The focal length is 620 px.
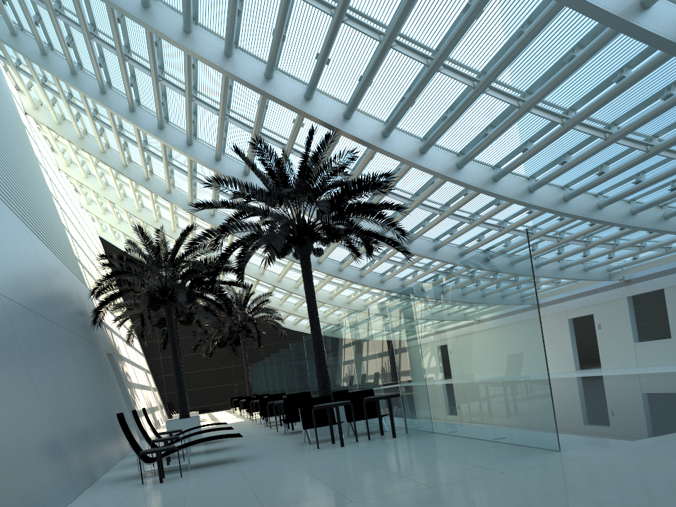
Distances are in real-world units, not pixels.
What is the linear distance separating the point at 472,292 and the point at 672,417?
3459 millimetres

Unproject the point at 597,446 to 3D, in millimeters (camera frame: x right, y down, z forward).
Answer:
(3075, 2261, 7026)

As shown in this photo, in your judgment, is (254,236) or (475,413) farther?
(254,236)

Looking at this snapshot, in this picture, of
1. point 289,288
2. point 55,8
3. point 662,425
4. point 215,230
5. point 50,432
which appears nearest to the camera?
point 662,425

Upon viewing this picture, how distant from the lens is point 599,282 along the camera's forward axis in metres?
23.1

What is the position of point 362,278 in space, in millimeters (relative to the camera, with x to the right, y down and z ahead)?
(1034, 1095, 26770)

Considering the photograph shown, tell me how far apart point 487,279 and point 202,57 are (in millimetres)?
8880

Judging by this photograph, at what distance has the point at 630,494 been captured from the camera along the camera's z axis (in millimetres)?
4570

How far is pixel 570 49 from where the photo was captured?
11050 mm

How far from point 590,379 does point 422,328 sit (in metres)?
11.7

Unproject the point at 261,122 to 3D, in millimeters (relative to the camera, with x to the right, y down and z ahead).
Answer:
(-1961, -3277, 16694)

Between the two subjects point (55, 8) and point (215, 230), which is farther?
point (55, 8)

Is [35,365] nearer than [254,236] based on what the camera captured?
Yes

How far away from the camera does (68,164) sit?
101ft

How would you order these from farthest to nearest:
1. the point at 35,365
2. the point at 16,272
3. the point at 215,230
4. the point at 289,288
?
the point at 289,288 > the point at 215,230 > the point at 16,272 > the point at 35,365

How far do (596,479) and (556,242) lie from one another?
14.7 meters

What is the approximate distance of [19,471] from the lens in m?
6.79

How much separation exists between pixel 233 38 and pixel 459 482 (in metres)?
10.8

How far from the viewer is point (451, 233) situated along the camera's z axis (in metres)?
19.9

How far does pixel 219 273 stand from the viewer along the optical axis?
14.8 metres

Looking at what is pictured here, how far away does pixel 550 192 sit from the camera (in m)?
15.5

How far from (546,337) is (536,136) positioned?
16.6m

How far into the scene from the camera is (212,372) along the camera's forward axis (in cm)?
4254
